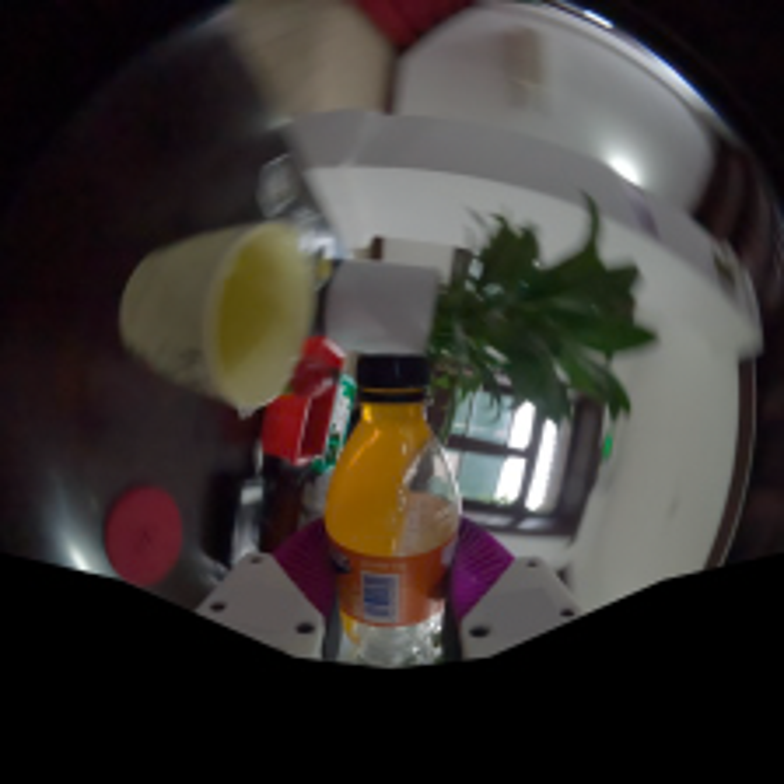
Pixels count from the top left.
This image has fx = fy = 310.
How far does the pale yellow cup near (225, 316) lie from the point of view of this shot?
0.163 m
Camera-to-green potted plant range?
0.382 m
